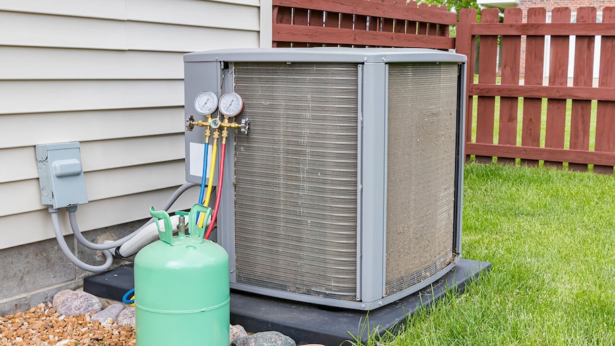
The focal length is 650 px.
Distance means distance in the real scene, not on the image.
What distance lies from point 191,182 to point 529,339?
4.65ft

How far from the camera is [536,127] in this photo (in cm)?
611

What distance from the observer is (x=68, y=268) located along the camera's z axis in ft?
9.10

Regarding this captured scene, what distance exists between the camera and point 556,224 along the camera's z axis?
13.0 feet

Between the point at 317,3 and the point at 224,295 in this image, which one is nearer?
the point at 224,295

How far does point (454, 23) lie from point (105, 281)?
463cm

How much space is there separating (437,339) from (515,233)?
5.84 ft

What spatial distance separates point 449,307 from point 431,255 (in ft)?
0.97

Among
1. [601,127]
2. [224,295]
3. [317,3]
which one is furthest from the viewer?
[601,127]

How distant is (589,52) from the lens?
5.98 meters

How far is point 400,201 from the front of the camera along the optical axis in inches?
97.0

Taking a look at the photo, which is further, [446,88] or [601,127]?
[601,127]

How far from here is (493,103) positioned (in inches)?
248

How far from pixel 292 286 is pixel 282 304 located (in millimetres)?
81

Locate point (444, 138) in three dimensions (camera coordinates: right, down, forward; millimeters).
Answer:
(573, -143, 2723)

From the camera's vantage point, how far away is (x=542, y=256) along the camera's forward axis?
330 centimetres

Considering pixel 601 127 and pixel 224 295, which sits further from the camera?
pixel 601 127

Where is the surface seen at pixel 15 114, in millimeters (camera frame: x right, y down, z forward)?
(-1106, -220, 2475)

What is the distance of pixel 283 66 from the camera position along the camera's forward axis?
235cm

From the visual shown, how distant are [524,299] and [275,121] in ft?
4.01

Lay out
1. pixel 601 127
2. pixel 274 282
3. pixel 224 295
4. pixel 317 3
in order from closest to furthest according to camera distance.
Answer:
pixel 224 295 < pixel 274 282 < pixel 317 3 < pixel 601 127

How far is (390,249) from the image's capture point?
2.44 metres

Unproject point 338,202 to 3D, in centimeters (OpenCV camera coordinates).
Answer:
(11, 11, 233)
